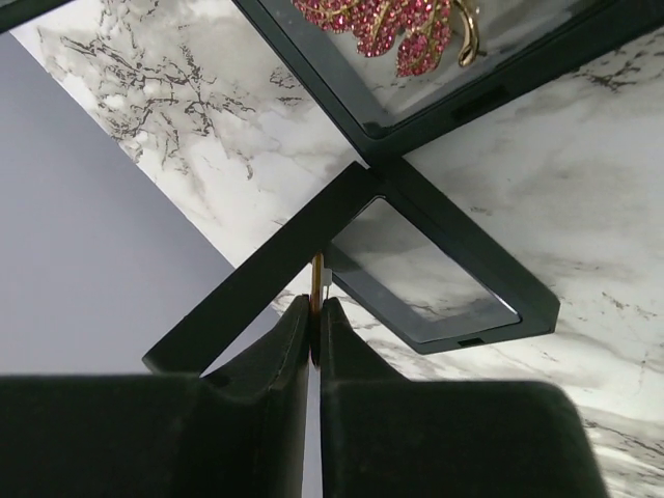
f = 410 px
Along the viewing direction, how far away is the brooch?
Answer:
Roughly 0.075 m from the viewpoint.
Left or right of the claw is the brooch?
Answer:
Right!
